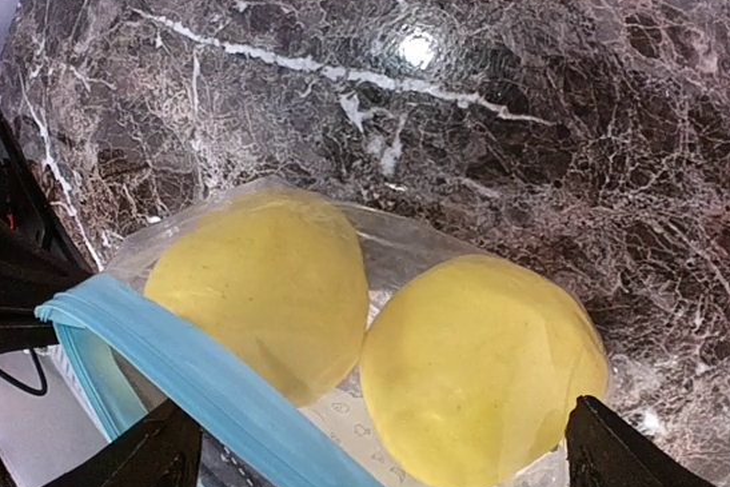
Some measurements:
Query: how far left or right do the fingers have to go to be in line with the light blue basket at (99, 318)
Give it in cm. No need to be exact.
Result: Left by 5 centimeters
Query: In the image, to point at the light blue basket, up or down for the end effector?
Result: Up
